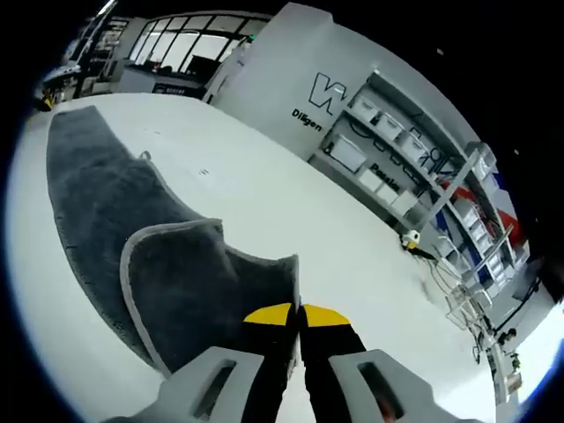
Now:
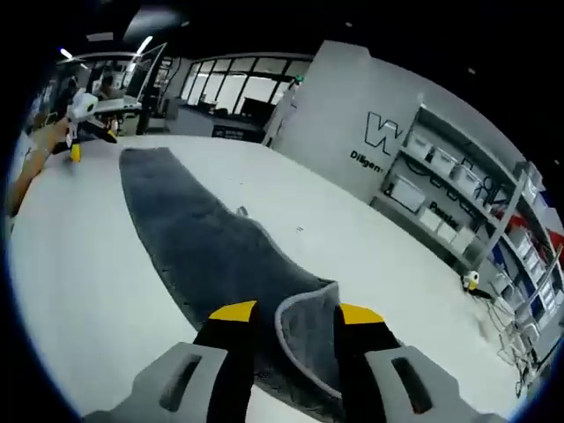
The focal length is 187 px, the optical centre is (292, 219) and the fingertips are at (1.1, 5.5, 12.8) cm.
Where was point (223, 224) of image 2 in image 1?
[121, 168]
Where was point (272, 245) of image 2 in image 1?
[161, 183]
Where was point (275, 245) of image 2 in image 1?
[164, 183]
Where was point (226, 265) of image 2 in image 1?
[111, 206]
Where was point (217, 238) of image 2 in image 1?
[110, 182]
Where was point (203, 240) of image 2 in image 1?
[97, 185]
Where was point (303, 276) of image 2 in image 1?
[186, 213]
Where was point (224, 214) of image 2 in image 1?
[125, 159]
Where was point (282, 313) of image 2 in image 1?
[134, 247]
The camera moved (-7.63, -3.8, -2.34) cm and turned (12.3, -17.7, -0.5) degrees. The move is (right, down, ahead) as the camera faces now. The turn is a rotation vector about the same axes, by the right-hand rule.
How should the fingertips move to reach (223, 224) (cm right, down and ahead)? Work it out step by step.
In image 1: (121, 168)
Lens distortion: too large to triangulate
Depth by eye ≈ 28.8 cm
Right of the camera ≈ -11.1 cm
Down from the camera ≈ 0.7 cm
From the fingertips = (right, down, depth) − fingertips = (-11.1, 0.7, 28.8) − (1.1, 5.5, 12.8) = (-12.2, -4.8, 16.0) cm
Is that point where the fingertips would close? no
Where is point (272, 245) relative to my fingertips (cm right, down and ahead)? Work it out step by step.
In image 1: (161, 183)
Lens distortion: too large to triangulate
Depth by eye ≈ 29.4 cm
Right of the camera = (x − centre x) × depth ÷ focal length = (272 − 292) × 29.4 ÷ 187 = -3.1 cm
Down from the camera = (y − centre y) × depth ÷ focal length = (245 − 219) × 29.4 ÷ 187 = 4.1 cm
From the fingertips = (right, down, depth) − fingertips = (-3.1, 4.1, 29.4) − (1.1, 5.5, 12.8) = (-4.2, -1.4, 16.6) cm
Is that point where the fingertips would close? no
